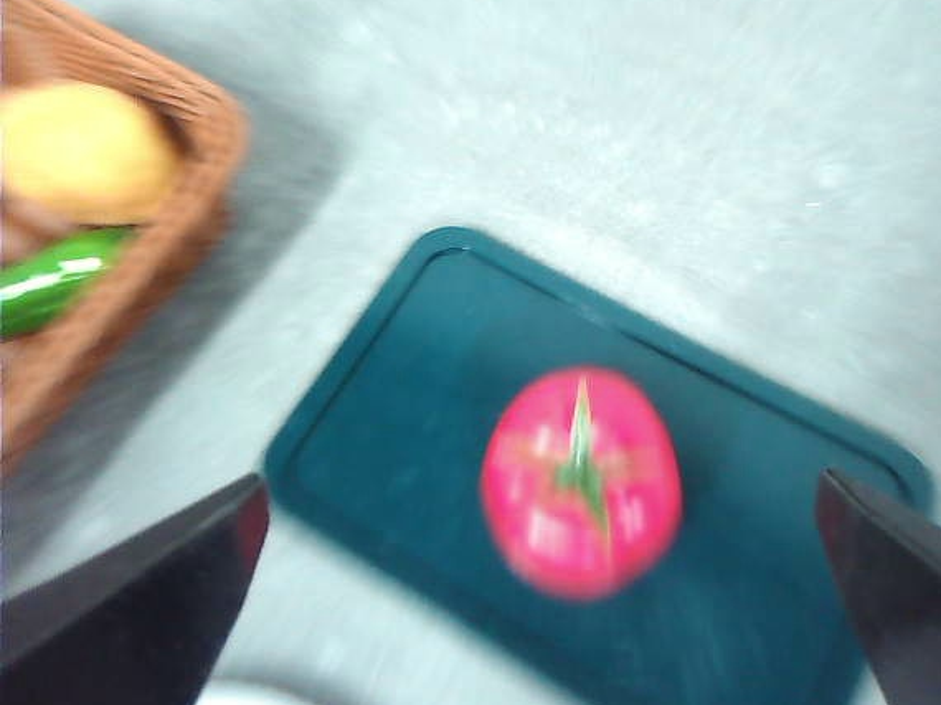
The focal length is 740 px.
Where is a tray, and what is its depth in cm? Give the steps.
Pixel: (415, 420)
Edge pixels: (519, 656), (679, 335)
Span in pixels = √((679 − 519)² + (656 − 335)²) = 359 px
Physical span ≈ 15.3 cm
Distance from the camera = focal length × physical span ÷ span in pixels = 740 × 15.3 ÷ 359 = 31.5 cm
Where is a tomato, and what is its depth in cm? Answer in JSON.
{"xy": [581, 482], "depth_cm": 26.0}
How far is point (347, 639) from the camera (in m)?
0.31
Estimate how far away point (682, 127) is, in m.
0.39
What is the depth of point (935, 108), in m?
0.39
